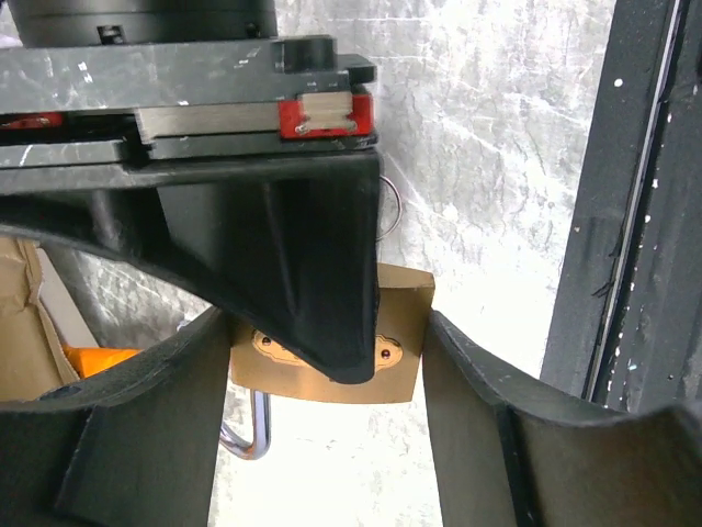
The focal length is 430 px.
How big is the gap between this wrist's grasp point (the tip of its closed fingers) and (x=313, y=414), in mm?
178

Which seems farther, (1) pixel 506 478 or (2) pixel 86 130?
(2) pixel 86 130

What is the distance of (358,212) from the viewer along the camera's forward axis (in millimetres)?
97

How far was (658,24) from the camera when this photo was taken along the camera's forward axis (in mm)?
245

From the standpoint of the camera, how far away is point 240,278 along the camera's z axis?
112 millimetres

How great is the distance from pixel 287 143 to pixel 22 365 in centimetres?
27.5

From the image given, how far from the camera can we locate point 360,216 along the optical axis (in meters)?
0.097

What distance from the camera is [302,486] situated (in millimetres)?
311

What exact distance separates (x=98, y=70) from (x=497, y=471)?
0.095 metres

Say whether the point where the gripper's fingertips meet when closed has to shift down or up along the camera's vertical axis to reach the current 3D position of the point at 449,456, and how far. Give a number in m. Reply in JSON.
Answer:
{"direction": "down", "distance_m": 0.028}

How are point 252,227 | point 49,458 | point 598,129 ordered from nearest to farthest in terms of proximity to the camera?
1. point 49,458
2. point 252,227
3. point 598,129

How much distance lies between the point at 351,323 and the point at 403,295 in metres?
0.021

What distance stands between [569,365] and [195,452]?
248mm

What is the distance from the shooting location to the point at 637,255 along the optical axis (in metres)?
0.257

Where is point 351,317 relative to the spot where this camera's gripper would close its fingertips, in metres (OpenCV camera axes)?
(0.006, -0.004, -0.031)

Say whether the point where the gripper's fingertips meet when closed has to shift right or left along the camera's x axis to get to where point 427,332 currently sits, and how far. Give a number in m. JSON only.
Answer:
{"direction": "right", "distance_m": 0.030}

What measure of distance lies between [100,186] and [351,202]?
0.168ft

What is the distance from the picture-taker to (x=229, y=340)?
13.1cm

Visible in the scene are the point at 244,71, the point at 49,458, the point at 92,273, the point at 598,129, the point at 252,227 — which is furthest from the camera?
the point at 92,273

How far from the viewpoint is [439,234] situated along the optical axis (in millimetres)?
274

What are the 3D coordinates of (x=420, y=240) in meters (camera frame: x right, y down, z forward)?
(0.046, -0.016, 0.277)

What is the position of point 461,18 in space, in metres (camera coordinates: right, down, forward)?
(0.067, -0.150, 0.257)

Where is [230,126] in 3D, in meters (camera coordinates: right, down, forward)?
(-0.024, -0.029, 0.088)

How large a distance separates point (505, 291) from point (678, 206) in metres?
0.109

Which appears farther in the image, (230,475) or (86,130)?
(230,475)

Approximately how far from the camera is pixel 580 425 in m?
0.044

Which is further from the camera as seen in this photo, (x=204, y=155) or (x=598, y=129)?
(x=598, y=129)
